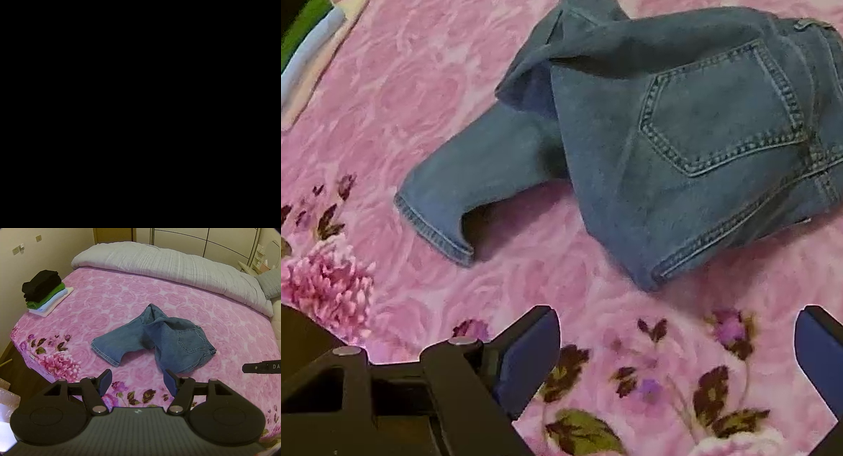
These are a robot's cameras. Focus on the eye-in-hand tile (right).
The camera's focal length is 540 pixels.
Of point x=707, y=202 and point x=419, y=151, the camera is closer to point x=707, y=202.
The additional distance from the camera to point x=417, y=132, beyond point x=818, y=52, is 0.319 meters.
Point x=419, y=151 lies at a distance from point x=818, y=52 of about 0.524 meters.
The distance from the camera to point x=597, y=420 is 0.457 meters.
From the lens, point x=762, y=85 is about 0.402 meters away.
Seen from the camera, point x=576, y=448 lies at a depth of 0.459 meters.
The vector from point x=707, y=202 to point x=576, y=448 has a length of 0.251 meters.
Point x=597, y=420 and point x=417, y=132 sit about 0.479 meters from each other.
